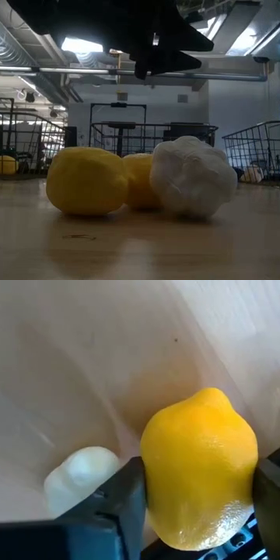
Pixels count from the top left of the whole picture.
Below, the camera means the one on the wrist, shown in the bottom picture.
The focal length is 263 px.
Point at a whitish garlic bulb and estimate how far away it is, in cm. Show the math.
Pixel: (84, 478)
Edges: (47, 504), (109, 449)
Size in the image = √((109 − 47)² + (504 − 449)²) = 83 px
Physical size ≈ 3.4 cm
Distance = focal length × physical size / size in the image = 263 × 3.4 / 83 = 10.8 cm
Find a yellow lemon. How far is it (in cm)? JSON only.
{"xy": [200, 482], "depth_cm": 9.2}
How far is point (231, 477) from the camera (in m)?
0.093
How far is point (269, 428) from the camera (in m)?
0.142
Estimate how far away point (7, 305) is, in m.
0.081
